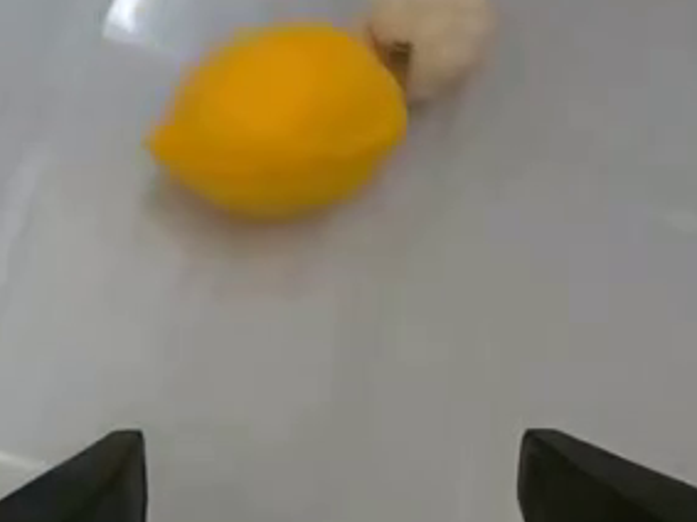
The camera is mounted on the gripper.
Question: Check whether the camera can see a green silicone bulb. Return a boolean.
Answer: false

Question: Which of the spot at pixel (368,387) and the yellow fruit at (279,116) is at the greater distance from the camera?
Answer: the spot at pixel (368,387)

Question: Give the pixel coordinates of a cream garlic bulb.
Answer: (427,13)

